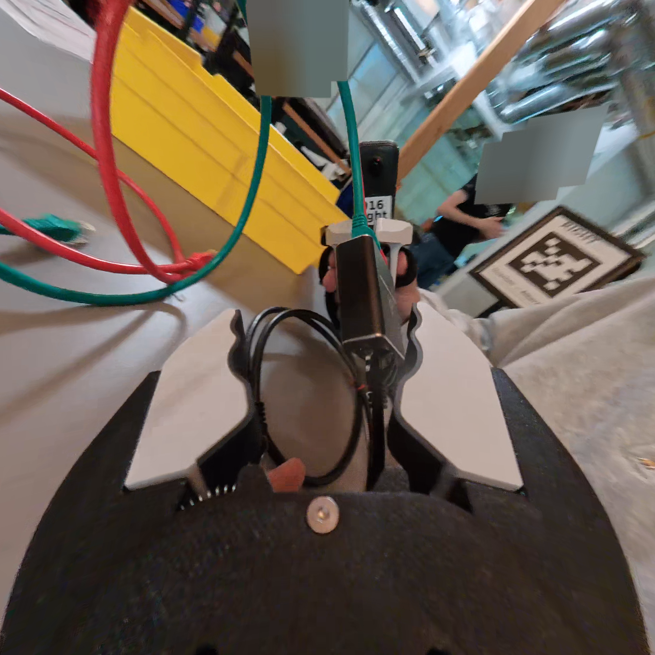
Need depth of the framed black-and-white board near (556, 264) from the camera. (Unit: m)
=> 0.75 metres
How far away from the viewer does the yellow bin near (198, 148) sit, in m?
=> 0.29 metres
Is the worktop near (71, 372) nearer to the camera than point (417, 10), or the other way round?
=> The worktop near (71, 372)
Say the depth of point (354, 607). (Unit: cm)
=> 4 centimetres
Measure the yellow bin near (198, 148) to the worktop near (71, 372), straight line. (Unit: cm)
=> 27 centimetres
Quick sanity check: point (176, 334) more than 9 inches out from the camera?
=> No
